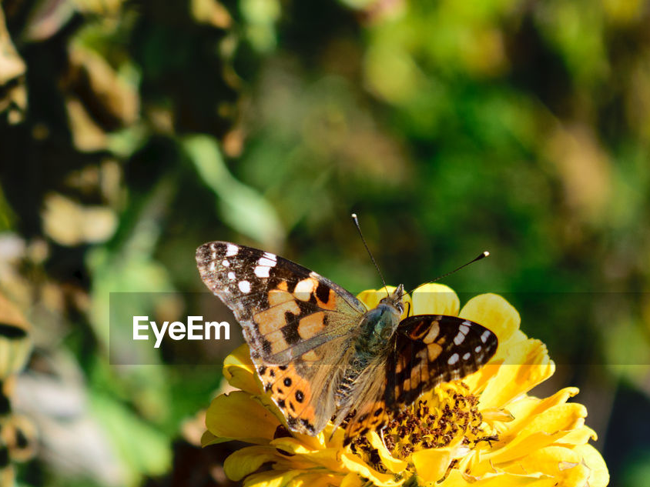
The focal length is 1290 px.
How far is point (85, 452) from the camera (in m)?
0.29
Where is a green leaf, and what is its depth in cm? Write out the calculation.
Pixel: (233, 194)
Opposite edges: (187, 138), (276, 245)
Size in the image = √((276 - 187)² + (245 - 138)²) = 139 px
Real size ≈ 3.2 cm
Distance from the camera = focal length · real size / size in the image = 1290 · 3.2 / 139 = 29.7 cm
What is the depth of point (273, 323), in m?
0.23
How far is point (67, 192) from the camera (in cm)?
26.6
